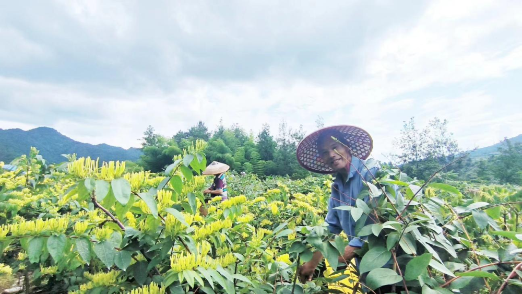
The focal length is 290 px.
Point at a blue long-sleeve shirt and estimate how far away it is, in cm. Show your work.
Position in the image: (348, 199)
Edge pixels: (340, 232), (356, 157)
Span in the image = √((356 − 340)² + (232 − 157)²) = 77 px
Real span ≈ 42.7 cm
Distance from the camera = focal length × real span ÷ span in the image = 290 × 42.7 ÷ 77 = 160.8 cm
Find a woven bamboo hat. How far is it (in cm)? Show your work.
Position in the image: (348, 137)
Edge pixels: (297, 156), (370, 136)
Span in the image = √((370 − 297)² + (156 − 136)²) = 76 px
Real span ≈ 46.2 cm
Distance from the camera = focal length × real span ÷ span in the image = 290 × 46.2 ÷ 76 = 176.3 cm
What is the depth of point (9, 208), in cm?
189.4
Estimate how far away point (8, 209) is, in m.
1.899
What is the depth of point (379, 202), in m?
1.010
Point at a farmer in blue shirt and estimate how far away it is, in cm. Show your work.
Position in the image: (344, 183)
Edge pixels: (310, 280), (341, 125)
Span in the image = √((341 − 310)² + (280 − 125)²) = 158 px
Real span ≈ 90.3 cm
Distance from the camera = focal length × real span ÷ span in the image = 290 × 90.3 ÷ 158 = 165.7 cm
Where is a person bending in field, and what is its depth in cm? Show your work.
Position in the image: (216, 183)
Edge pixels: (205, 215), (220, 162)
Span in the image = √((220 − 205)² + (215 − 162)²) = 55 px
Real span ≈ 80.0 cm
Distance from the camera = focal length × real span ÷ span in the image = 290 × 80.0 ÷ 55 = 421.8 cm
